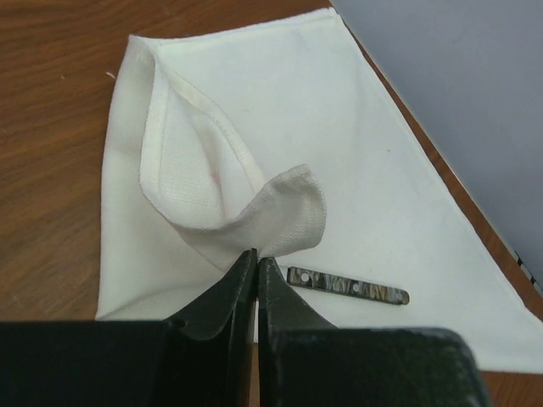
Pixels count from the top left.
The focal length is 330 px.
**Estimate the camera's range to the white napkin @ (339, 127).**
Roughly 31.0 cm from the viewpoint.

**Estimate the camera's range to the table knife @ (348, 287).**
Roughly 25.5 cm from the viewpoint.

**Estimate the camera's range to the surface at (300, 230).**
Roughly 13.3 cm from the viewpoint.

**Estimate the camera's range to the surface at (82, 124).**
Roughly 20.6 cm from the viewpoint.

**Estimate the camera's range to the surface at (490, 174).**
Roughly 40.7 cm from the viewpoint.

